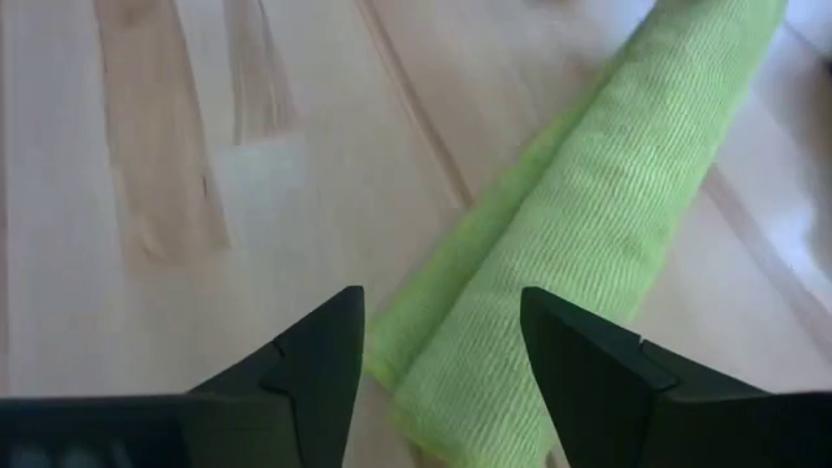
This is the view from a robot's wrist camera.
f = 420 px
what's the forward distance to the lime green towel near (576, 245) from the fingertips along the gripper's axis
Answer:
Approx. 1.8 in.
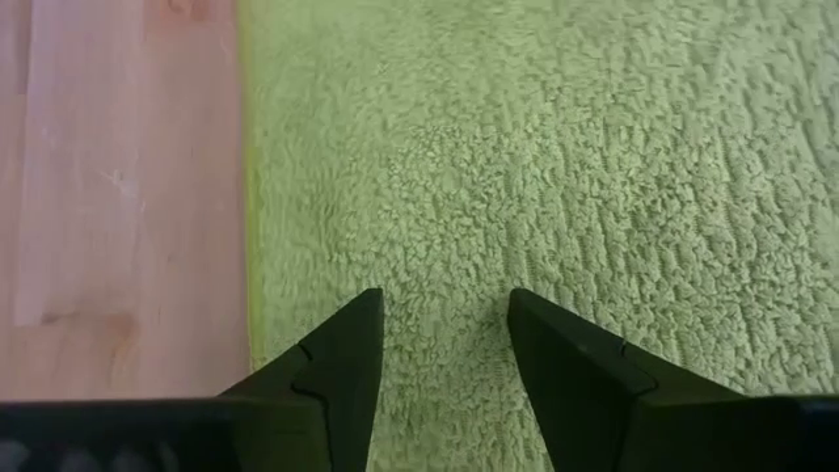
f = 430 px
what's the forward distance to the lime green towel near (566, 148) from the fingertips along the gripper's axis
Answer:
Approx. 0.7 in.
